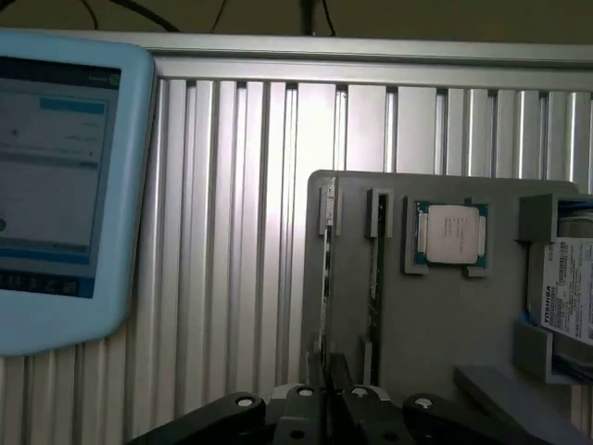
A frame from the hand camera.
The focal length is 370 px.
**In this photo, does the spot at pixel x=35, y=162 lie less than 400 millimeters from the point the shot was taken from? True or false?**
True.

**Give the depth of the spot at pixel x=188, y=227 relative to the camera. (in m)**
0.289

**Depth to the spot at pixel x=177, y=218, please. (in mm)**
288

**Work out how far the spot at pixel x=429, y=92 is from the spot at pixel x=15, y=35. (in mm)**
309

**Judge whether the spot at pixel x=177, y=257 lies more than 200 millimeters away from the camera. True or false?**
True.

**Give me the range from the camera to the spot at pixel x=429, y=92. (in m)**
0.287

